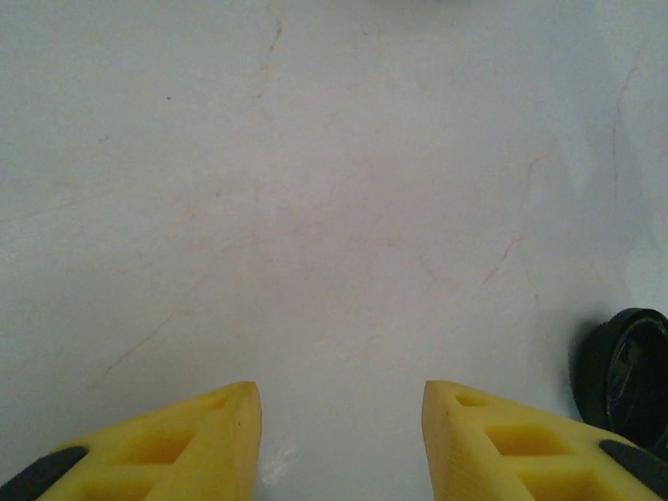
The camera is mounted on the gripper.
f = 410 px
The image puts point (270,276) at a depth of 14.6 centimetres.
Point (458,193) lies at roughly 20.5 centimetres from the camera.
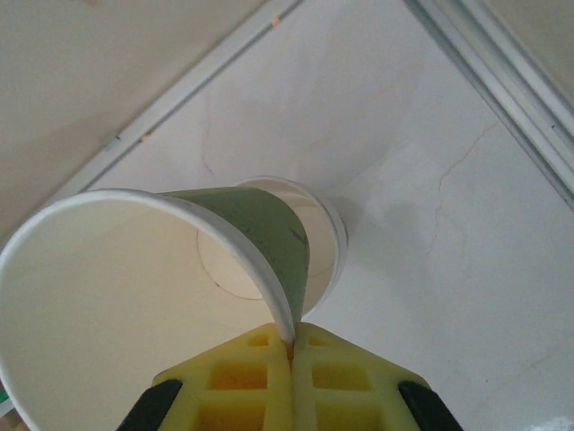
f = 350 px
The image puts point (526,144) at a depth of 29.6 centimetres.
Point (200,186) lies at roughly 37.7 centimetres from the camera.
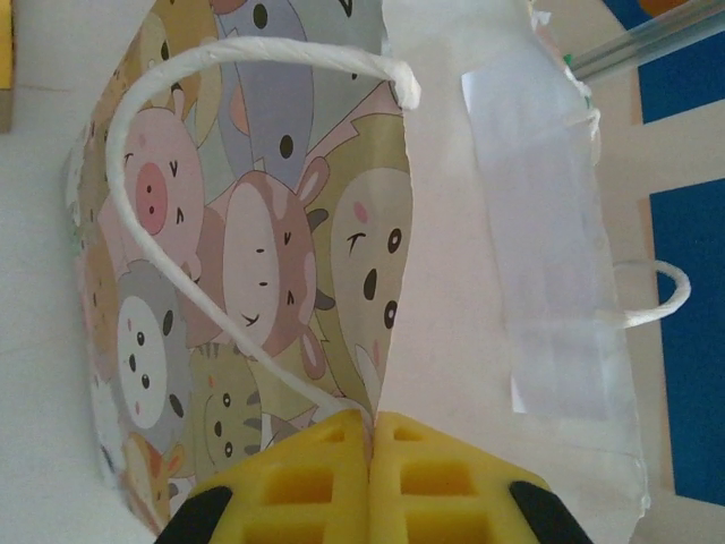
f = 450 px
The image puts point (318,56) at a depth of 9.5 centimetres.
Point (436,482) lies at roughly 7.2 centimetres from the camera.
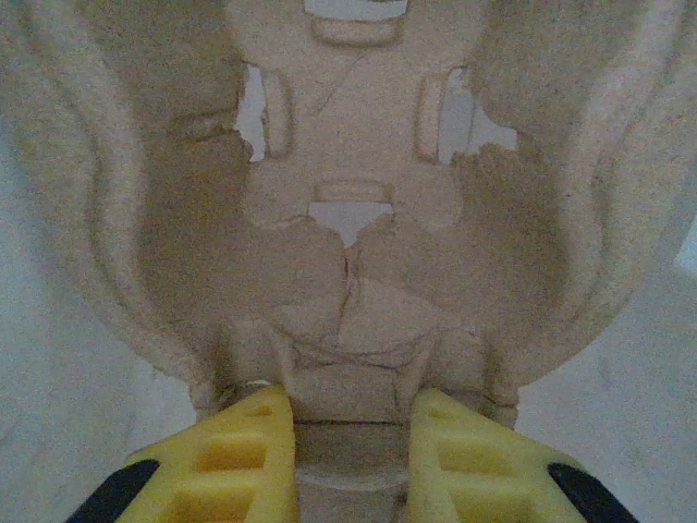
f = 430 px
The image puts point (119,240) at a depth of 7.6 centimetres.
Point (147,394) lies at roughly 29.9 centimetres from the camera.
